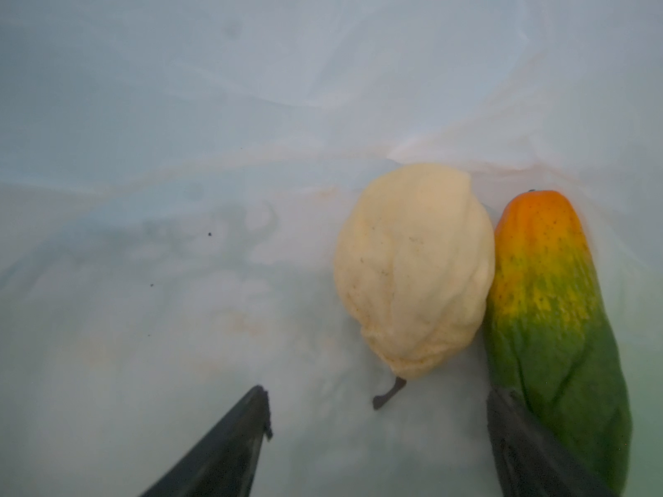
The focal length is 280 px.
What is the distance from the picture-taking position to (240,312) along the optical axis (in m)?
0.158

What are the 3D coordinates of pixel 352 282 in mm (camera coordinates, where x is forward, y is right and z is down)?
(109, 9, 12)

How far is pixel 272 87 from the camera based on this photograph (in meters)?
0.245

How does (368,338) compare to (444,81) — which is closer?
(368,338)

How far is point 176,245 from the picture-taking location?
18.1cm

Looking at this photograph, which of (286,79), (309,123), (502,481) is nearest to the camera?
(502,481)

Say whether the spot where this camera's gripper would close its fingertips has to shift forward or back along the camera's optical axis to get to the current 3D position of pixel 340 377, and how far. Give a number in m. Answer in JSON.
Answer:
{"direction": "forward", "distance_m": 0.041}

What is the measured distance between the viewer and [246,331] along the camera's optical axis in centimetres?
15.2

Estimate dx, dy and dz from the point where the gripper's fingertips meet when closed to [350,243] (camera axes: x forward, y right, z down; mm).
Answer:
(17, -6, -50)

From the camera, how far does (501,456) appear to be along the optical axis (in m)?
0.077

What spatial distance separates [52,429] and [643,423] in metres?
0.263

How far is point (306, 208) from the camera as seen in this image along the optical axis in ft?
0.600

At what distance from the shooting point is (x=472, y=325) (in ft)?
0.335

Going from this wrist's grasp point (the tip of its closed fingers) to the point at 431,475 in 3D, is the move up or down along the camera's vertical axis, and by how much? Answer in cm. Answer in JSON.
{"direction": "down", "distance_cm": 4.2}

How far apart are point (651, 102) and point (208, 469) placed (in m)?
0.363

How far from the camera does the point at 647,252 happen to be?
5.47 inches

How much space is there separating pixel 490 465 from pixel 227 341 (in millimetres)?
133

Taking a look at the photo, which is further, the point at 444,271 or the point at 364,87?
the point at 364,87

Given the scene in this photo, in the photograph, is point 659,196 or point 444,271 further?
point 659,196

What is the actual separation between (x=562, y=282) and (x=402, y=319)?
6.9 centimetres

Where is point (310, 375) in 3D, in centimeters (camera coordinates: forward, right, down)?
(13.9, -0.8, 5.7)

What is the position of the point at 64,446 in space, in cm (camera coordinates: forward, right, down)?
(14.1, -11.1, 7.8)

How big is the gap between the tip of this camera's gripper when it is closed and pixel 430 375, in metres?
0.050

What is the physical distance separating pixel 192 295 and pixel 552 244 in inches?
7.15

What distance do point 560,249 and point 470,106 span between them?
152 mm

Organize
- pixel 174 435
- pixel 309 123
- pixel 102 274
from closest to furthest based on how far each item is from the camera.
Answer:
pixel 174 435 → pixel 102 274 → pixel 309 123

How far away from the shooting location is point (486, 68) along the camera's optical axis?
0.232 metres
